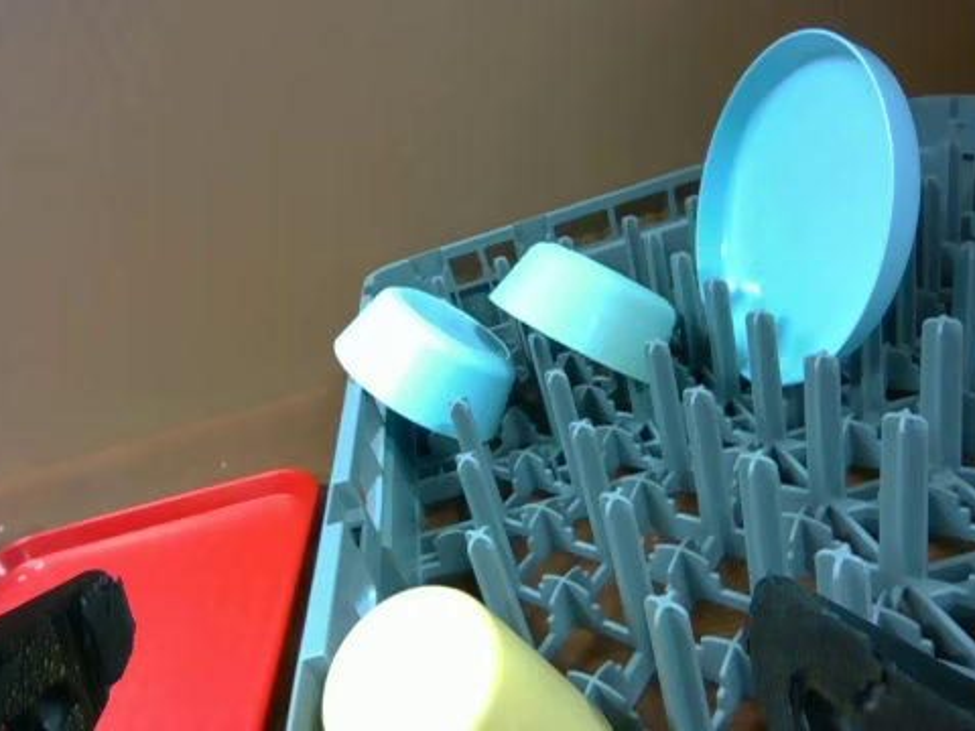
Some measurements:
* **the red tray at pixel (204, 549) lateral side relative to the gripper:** left
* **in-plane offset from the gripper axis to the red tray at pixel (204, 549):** left 16 cm and down 24 cm
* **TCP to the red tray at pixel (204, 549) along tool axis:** 29 cm
